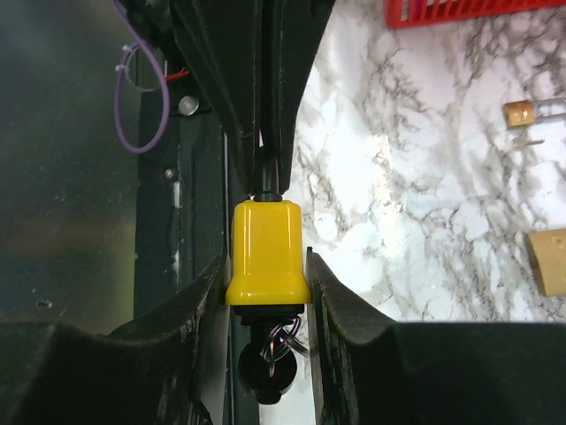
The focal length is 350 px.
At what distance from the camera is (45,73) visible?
1.838 ft

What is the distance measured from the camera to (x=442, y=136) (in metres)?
0.419

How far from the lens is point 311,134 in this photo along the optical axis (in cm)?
45.1

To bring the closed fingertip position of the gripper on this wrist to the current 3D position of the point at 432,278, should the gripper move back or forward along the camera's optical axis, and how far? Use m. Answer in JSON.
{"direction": "forward", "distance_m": 0.236}

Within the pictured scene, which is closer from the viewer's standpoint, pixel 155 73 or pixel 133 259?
pixel 133 259

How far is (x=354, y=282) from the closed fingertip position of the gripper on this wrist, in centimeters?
27.1

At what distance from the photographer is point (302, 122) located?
0.457m

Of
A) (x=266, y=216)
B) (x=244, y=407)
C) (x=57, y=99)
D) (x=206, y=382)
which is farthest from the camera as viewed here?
(x=57, y=99)

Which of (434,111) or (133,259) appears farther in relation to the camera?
(133,259)

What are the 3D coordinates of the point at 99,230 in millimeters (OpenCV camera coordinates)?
(-256, 22, 475)

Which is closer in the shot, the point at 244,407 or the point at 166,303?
the point at 166,303

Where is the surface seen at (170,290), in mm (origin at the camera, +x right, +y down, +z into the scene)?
(-145, 96, 435)

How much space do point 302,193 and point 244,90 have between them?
1.061 ft

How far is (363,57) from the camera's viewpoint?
0.462m

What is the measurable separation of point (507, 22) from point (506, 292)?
33.7 cm

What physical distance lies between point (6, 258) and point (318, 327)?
0.570 metres

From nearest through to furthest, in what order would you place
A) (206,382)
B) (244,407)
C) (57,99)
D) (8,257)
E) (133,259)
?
1. (206,382)
2. (244,407)
3. (133,259)
4. (8,257)
5. (57,99)

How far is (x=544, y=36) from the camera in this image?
42.3cm

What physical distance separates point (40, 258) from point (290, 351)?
0.503 metres

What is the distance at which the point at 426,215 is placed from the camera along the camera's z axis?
0.402 metres

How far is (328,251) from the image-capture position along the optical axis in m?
0.413

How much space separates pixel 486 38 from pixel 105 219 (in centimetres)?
55.6

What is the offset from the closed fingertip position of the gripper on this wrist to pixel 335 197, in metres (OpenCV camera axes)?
(0.068, -0.040, 0.277)

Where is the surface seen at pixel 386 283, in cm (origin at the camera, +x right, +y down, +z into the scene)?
(11.4, 7.9, 39.3)

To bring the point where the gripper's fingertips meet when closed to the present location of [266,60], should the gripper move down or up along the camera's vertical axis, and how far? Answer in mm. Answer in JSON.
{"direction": "up", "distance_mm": 69}

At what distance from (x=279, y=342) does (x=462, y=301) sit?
0.328 m

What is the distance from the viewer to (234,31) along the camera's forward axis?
0.327ft
